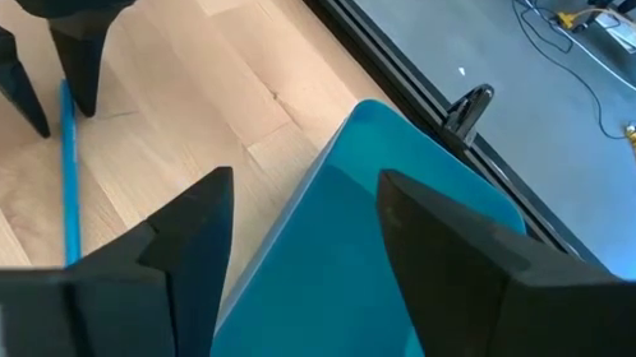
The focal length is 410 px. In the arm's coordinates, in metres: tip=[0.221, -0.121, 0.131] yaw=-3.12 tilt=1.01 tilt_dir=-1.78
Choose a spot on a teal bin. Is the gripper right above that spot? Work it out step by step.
Teal bin: pixel (314, 301)
Going straight down, the gripper lands at: (194, 303)
Offset right in the picture ≈ 0.069 m
Offset up in the picture ≈ 0.006 m
Picture right, in the arm's axes = (cos(yaw), sin(yaw)) = (cos(-3.12), sin(-3.12)) = (-1.000, -0.022)
Picture up, in the arm's axes = (-sin(yaw), cos(yaw)) = (0.022, -1.000)
Move = offset right · picture right + offset up · picture up = 0.069 · (-1.000, -0.022) + 0.006 · (0.022, -1.000) = (-0.069, -0.008) m
Goal = tip + move = (0.221, -0.121) + (-0.069, -0.008) = (0.152, -0.129) m
Length of the move = √((-0.069)² + (-0.008)²) = 0.069 m
Lined up (within 0.02 m)? 0.069 ≥ 0.02, so no
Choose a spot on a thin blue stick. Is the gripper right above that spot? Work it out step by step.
Thin blue stick: pixel (67, 102)
Going straight down, the gripper lands at: (194, 303)
Offset right in the picture ≈ -0.090 m
Offset up in the picture ≈ 0.106 m
Picture right, in the arm's axes = (cos(yaw), sin(yaw)) = (cos(-3.12), sin(-3.12)) = (-1.000, -0.022)
Picture up, in the arm's axes = (-sin(yaw), cos(yaw)) = (0.022, -1.000)
Move = offset right · picture right + offset up · picture up = -0.090 · (-1.000, -0.022) + 0.106 · (0.022, -1.000) = (0.092, -0.104) m
Goal = tip + move = (0.221, -0.121) + (0.092, -0.104) = (0.313, -0.225) m
Length of the move = √(0.092² + (-0.104)²) = 0.139 m
Lined up (within 0.02 m)? 0.139 ≥ 0.02, so no
